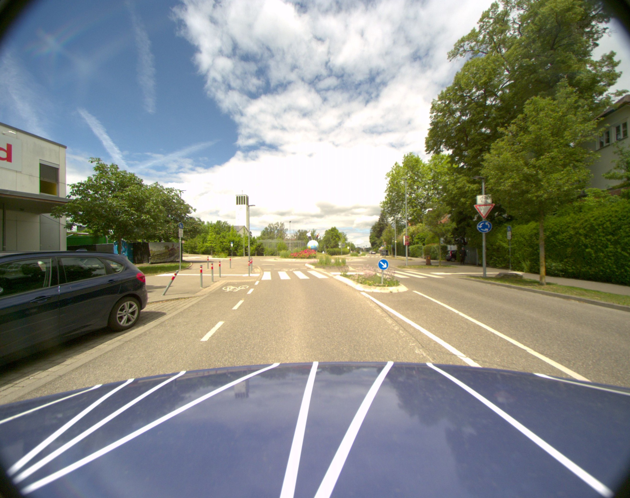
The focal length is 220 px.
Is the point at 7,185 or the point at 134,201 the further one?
the point at 7,185

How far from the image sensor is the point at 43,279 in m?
3.23

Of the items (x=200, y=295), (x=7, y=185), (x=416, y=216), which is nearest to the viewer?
(x=200, y=295)

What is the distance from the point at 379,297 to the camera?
7.46 meters

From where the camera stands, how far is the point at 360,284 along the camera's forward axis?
861 cm

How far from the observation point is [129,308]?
4.39 m

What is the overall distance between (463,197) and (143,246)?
92.6ft

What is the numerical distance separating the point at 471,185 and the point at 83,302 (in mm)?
22351

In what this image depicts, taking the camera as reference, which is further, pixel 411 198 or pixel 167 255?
pixel 411 198

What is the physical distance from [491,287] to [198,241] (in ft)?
184

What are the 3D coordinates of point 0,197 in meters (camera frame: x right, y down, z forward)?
(-17.19, -2.92, 12.06)

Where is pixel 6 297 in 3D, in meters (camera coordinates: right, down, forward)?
(-4.40, 0.66, 3.14)

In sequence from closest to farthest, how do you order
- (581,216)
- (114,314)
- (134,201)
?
(114,314)
(581,216)
(134,201)

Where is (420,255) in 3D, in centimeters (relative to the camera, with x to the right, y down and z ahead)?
(1876, 67, 3978)

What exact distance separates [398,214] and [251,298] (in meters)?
57.6

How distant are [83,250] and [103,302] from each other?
2486 centimetres

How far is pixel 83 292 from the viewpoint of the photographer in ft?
11.8

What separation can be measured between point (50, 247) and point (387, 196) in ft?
191

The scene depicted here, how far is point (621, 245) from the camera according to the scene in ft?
29.7

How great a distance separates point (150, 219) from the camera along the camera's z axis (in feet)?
44.3

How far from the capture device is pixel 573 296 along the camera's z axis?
24.4ft

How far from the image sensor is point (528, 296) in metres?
7.79

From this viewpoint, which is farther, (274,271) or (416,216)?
(416,216)
